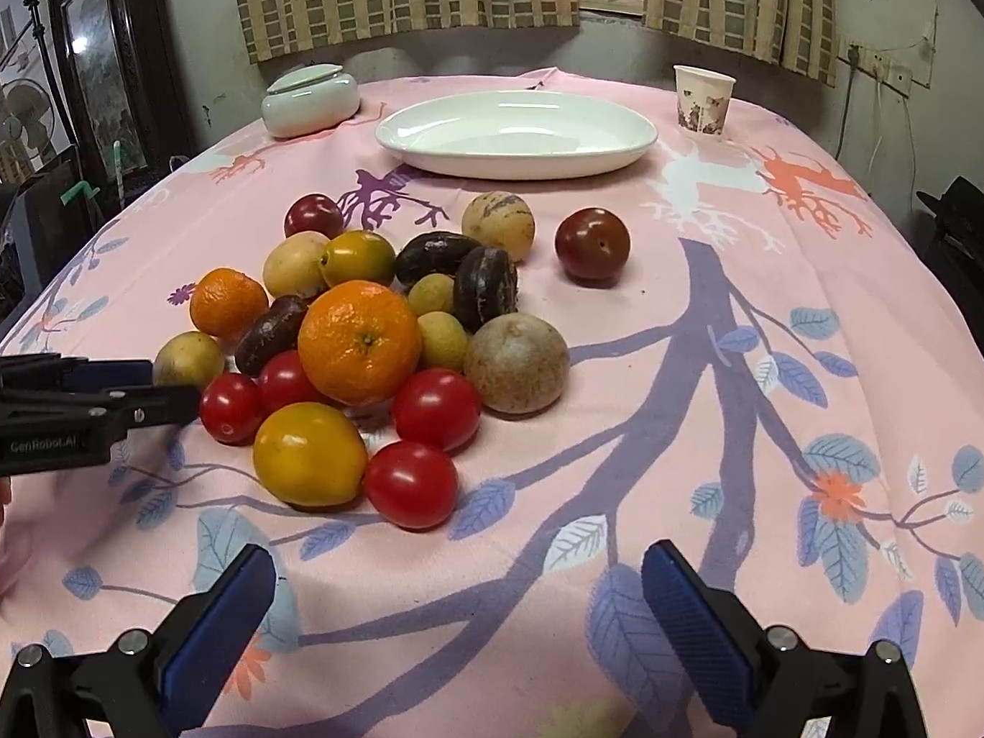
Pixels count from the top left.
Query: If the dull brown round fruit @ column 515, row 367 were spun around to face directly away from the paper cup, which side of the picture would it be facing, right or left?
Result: Left
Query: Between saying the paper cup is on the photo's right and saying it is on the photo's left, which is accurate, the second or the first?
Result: The first
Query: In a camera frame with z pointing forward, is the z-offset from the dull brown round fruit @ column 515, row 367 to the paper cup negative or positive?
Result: Positive
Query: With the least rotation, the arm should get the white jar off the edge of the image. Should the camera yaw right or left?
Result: Right
